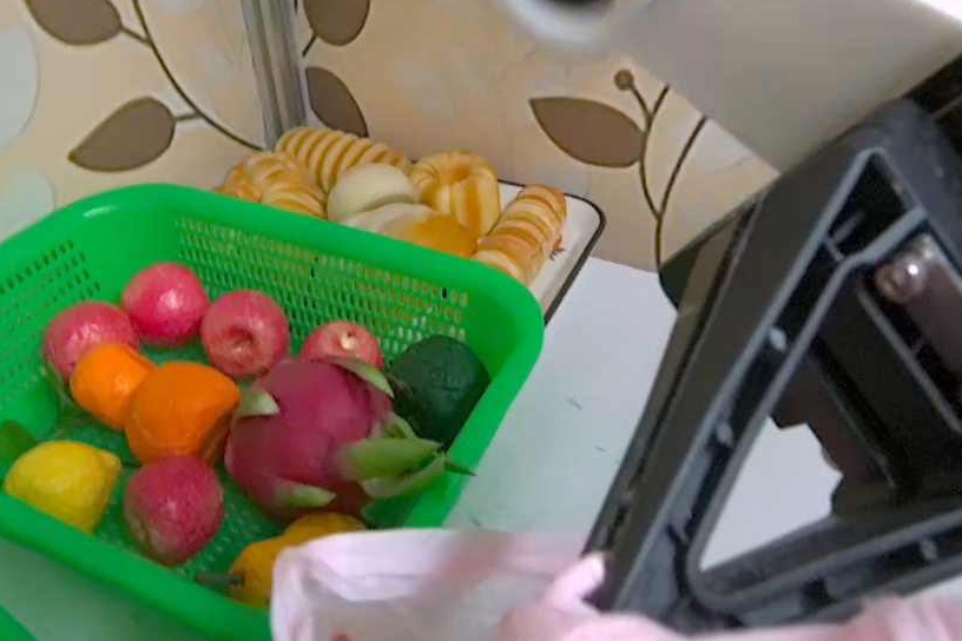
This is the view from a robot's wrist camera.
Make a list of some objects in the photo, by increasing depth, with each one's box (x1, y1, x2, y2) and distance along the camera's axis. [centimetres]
dragon fruit: [224, 358, 450, 520]; 40.7 cm
yellow lemon: [4, 441, 123, 531]; 44.1 cm
orange fruit: [125, 362, 240, 464]; 46.4 cm
green avocado: [386, 336, 490, 448]; 47.5 cm
orange fruit: [71, 344, 158, 431]; 49.3 cm
red apple: [301, 320, 384, 369]; 52.4 cm
bread: [474, 185, 566, 285]; 66.3 cm
bread: [409, 151, 502, 239]; 68.9 cm
bread: [215, 153, 325, 218]; 69.8 cm
bread: [276, 126, 409, 192]; 74.8 cm

